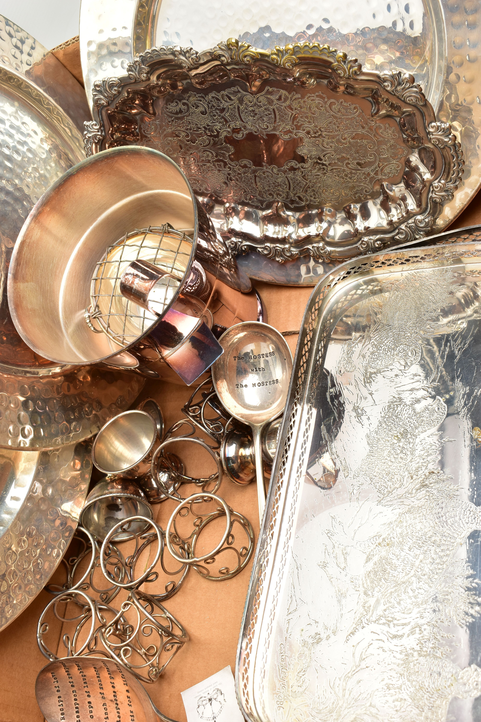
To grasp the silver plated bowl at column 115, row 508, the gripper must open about 5.1 cm.
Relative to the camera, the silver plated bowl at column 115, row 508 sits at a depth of 50.2 cm.
